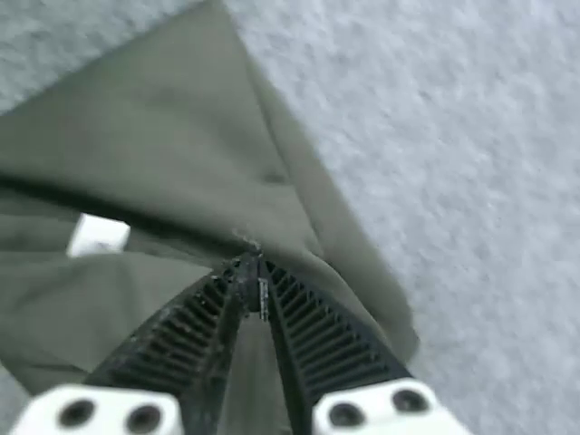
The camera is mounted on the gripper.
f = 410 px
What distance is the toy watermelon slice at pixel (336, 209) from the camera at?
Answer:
I don't see the toy watermelon slice anywhere in the frame.
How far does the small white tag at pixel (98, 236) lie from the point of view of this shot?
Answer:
About 15.3 cm.
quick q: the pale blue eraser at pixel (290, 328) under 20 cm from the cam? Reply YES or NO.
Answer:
No pale blue eraser in view, so I can't say.
